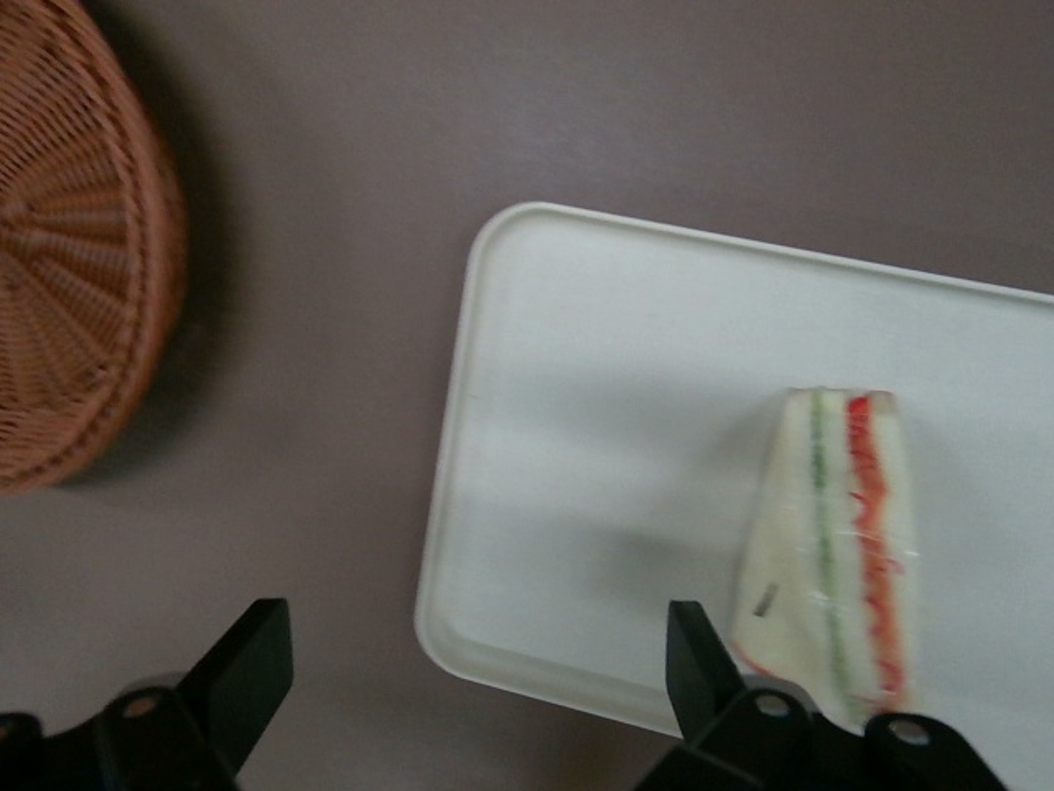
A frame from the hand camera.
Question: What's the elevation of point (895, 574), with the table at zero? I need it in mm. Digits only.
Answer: 66

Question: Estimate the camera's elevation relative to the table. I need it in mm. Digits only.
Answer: 322

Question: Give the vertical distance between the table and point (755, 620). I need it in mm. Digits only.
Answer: 27

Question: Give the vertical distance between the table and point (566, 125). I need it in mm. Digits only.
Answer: 0

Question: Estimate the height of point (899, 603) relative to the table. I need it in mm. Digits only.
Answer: 69

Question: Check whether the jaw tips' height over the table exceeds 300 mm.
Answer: no

